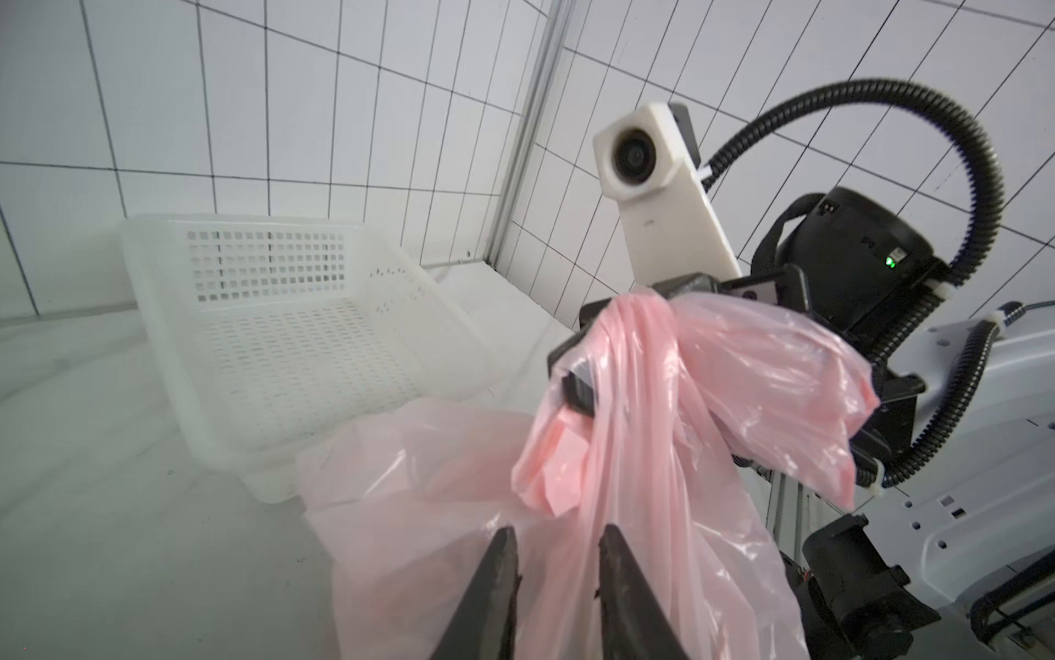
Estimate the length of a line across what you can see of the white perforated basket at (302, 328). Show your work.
Physical size ~ 28.7 cm
Opposite edges: (165, 383), (401, 250)
Size in the image = sqrt((401 - 165)**2 + (383 - 250)**2) = 271 px
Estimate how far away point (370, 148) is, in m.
0.56
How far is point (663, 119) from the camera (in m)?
0.15
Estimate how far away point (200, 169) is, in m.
0.42
